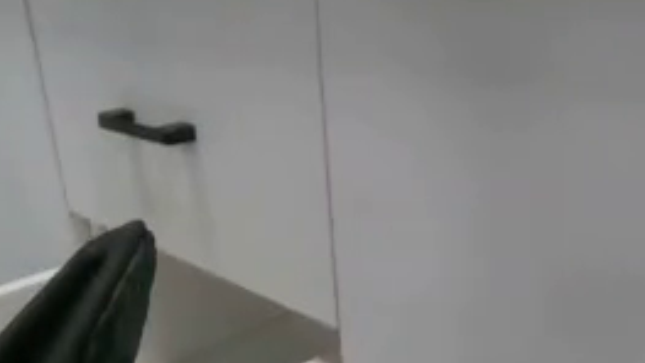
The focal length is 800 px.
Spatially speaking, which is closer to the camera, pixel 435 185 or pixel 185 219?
pixel 435 185

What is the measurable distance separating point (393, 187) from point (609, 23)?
0.508 feet

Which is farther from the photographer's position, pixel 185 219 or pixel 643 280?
pixel 185 219

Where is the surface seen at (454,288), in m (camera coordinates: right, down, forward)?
(0.071, 0.057, 0.416)

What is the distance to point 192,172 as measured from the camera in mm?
583

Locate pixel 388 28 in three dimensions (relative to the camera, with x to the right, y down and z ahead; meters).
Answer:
(0.033, -0.075, 0.403)

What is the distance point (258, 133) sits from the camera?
51.2 cm

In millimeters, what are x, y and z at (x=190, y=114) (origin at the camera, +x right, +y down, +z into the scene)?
(-89, -44, 564)

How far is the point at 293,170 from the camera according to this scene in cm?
49.5

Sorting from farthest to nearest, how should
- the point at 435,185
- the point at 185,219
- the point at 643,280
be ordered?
1. the point at 185,219
2. the point at 435,185
3. the point at 643,280

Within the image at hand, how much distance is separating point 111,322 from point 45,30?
633 mm

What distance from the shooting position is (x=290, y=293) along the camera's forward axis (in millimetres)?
530

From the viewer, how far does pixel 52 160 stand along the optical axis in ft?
2.49

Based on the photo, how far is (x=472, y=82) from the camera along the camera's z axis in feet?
1.22

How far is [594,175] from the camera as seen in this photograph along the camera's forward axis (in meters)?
0.34

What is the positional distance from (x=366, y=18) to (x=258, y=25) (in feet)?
0.30

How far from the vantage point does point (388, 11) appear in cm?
40.0

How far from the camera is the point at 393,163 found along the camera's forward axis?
42.5 centimetres

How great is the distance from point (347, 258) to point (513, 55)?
175mm

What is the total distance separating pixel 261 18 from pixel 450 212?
0.541ft

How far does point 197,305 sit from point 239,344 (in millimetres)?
60

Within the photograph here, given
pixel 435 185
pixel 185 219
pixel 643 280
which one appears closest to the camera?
pixel 643 280
